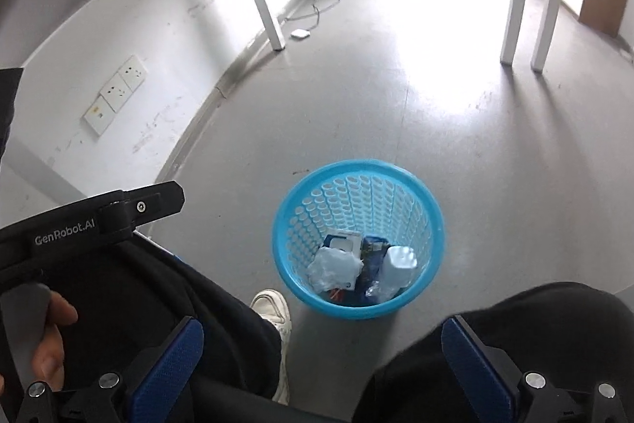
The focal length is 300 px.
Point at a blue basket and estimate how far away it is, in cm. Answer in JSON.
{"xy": [373, 198], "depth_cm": 58.5}
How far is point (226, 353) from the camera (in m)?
0.352
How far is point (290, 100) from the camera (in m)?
1.021
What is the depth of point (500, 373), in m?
0.071
